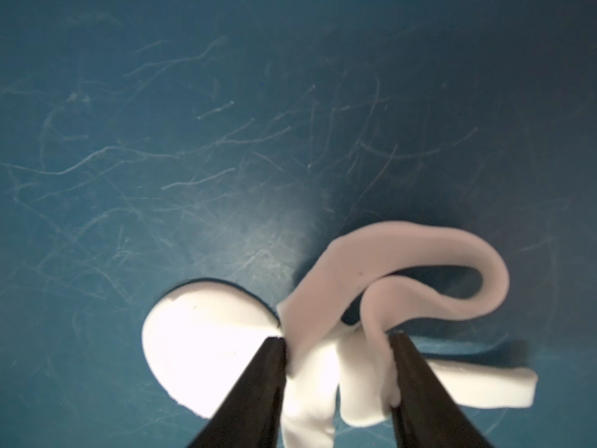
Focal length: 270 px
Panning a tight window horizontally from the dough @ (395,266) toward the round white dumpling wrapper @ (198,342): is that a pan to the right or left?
Left.
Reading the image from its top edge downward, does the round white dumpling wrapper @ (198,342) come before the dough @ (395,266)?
No.
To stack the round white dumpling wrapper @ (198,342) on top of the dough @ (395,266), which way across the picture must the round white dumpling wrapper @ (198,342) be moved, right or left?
Right.
